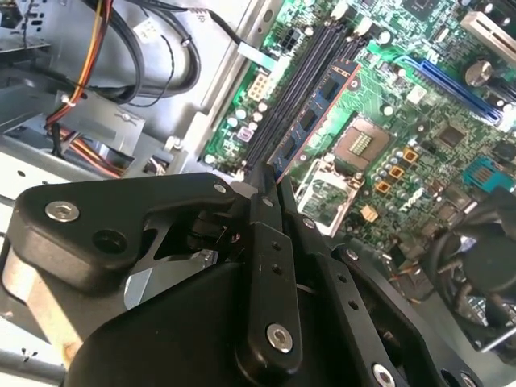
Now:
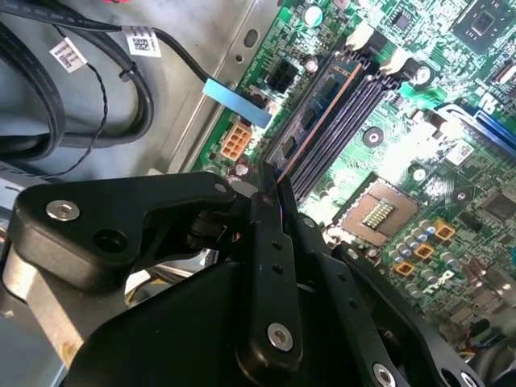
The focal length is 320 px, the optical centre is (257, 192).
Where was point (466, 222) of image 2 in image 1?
[425, 147]
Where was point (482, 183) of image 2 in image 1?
[435, 117]
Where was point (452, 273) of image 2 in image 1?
[420, 193]
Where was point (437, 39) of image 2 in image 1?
[393, 11]
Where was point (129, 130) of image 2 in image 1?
[183, 83]
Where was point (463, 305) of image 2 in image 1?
[430, 220]
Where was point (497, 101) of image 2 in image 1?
[439, 55]
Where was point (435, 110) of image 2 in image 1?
[394, 60]
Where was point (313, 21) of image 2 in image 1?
[309, 2]
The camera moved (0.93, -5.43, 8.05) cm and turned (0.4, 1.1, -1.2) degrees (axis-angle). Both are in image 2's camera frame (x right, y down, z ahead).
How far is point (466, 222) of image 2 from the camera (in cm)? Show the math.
Same point in image 1: (425, 147)
Lens distortion: small
Without the rotation = (425, 147) rotated by (-0.4, -1.1, 1.2) degrees = (418, 153)
Disparity in y = 153 - 222 = -69 px
Pixels from centre = 153 - 192 = -39 px
Depth = (focal length * move down - pixels from centre * move ahead) / disparity = (320 * (-5.43) - (-39) * 8.05) / (-69) = (-1737.6 - (-313.95)) / (-69) = -1423.65 / (-69) = 20.6 cm
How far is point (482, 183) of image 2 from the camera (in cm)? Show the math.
Same point in image 1: (435, 117)
Lens distortion: small
Without the rotation = (435, 117) rotated by (-0.4, -1.1, 1.2) degrees = (428, 124)
Disparity in y = 124 - 183 = -59 px
Pixels from centre = 124 - 192 = -68 px
Depth = (focal length * move down - pixels from centre * move ahead) / disparity = (320 * (-5.43) - (-68) * 8.05) / (-59) = (-1737.6 - (-547.4)) / (-59) = -1190.2 / (-59) = 20.2 cm
